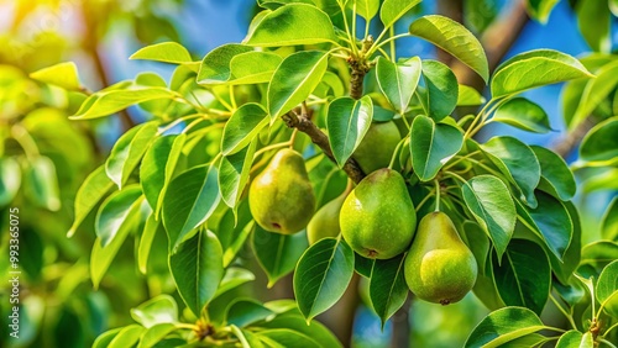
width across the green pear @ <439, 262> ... 2.3 in
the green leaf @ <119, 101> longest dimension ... 4.0 in
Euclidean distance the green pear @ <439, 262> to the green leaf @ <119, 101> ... 14.2 in
